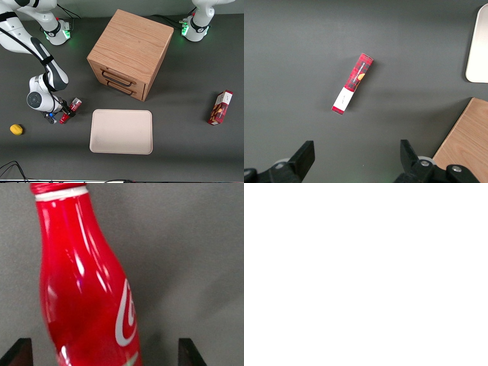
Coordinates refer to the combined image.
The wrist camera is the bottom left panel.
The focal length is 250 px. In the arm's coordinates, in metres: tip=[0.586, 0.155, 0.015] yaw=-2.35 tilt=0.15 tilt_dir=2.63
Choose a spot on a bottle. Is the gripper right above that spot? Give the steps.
Bottle: pixel (83, 309)
Where the gripper would land: (102, 343)
Gap right in the picture ~ -0.009 m
Gap up in the picture ~ 0.033 m
Picture right, in the arm's axes = (cos(yaw), sin(yaw)) = (cos(-2.35), sin(-2.35)) = (-0.703, -0.711)
Picture up, in the arm's axes = (-sin(yaw), cos(yaw)) = (0.711, -0.703)
Move = gap right * picture right + gap up * picture up = -0.009 * (-0.703, -0.711) + 0.033 * (0.711, -0.703) = (0.030, -0.017) m
Goal = tip + move = (0.586, 0.155) + (0.030, -0.017) = (0.616, 0.138) m
Distance to move = sqrt(0.030**2 + (-0.017)**2) = 0.034 m
Lined up (within 0.02 m)? 0.034 >= 0.02, so no
